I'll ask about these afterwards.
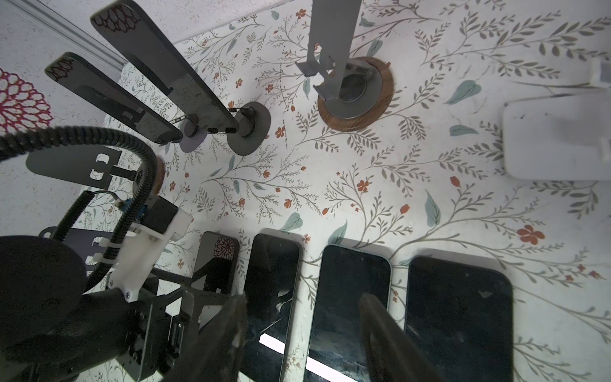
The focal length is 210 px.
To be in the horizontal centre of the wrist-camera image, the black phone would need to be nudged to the left.
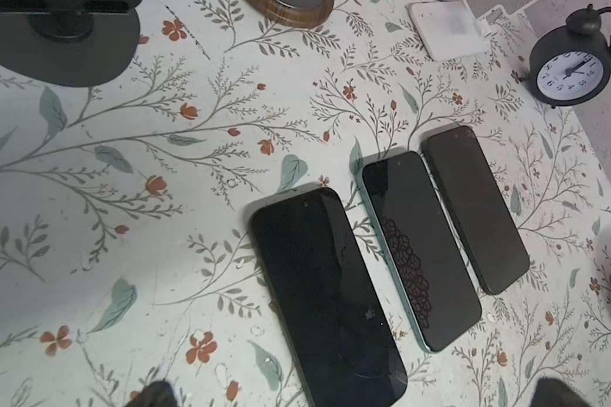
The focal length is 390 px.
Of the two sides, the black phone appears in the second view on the right.
